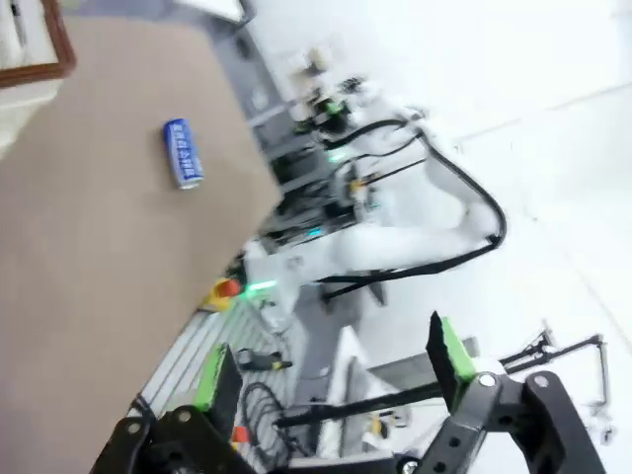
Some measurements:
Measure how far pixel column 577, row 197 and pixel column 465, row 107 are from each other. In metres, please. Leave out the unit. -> 1.97
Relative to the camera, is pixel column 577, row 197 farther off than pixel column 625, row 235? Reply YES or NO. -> YES
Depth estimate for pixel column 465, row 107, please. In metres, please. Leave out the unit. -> 3.82
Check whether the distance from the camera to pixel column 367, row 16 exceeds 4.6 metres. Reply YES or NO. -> NO
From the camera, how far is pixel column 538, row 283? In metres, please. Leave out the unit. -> 3.16
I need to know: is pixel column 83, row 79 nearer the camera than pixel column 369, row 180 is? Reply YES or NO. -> YES
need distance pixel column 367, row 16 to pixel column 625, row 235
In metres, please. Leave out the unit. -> 3.77
